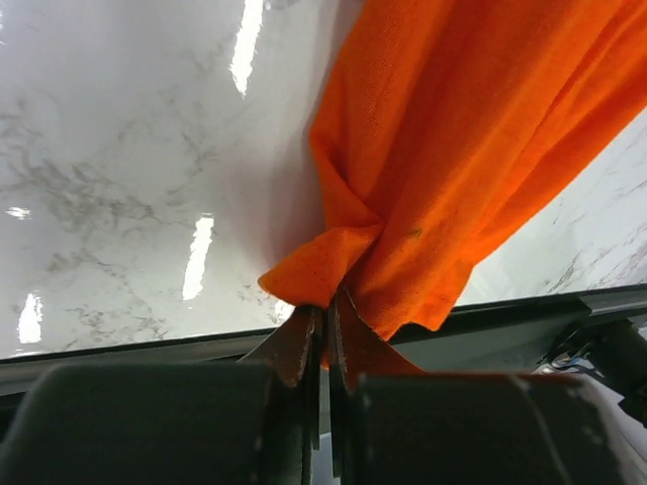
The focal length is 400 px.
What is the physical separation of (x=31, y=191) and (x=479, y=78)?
13.3 centimetres

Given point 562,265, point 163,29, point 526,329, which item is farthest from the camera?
point 526,329

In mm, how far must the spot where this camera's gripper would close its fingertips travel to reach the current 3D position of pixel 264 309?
51

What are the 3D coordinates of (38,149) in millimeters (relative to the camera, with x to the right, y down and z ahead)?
(-76, -25, 103)

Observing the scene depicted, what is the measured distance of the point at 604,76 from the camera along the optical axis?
15.3cm

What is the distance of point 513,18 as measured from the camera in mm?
111

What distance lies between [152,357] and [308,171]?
0.113m

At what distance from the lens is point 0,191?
106 mm

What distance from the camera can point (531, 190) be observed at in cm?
17.8

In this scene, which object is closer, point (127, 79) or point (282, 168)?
point (127, 79)

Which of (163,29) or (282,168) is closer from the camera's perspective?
(163,29)

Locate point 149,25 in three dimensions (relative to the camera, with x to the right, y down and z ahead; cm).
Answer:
(-4.3, -5.3, 9.4)

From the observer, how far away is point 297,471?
6.4 centimetres

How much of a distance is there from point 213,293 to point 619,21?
18.1 cm

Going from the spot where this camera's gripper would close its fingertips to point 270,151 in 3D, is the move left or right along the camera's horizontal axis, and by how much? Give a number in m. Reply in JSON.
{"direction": "left", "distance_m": 0.018}

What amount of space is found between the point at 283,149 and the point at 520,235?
0.172 meters

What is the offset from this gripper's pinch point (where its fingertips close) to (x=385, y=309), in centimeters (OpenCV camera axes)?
(2.4, 0.7, 0.8)

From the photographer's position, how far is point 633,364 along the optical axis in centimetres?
42.3

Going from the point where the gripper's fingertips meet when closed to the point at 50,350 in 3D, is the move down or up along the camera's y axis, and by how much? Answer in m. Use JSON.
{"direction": "down", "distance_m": 0.023}

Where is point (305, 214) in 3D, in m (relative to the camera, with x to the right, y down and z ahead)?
(-0.009, -0.012, 0.158)

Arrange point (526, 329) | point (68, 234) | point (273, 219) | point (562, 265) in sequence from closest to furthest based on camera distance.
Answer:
point (68, 234) → point (273, 219) → point (562, 265) → point (526, 329)

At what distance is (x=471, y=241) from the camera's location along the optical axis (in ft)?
0.629

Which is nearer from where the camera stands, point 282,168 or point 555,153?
point 282,168

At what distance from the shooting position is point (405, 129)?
13.2 centimetres

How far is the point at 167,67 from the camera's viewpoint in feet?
0.334

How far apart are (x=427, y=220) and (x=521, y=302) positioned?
0.237 meters

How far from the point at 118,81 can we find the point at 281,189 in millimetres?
61
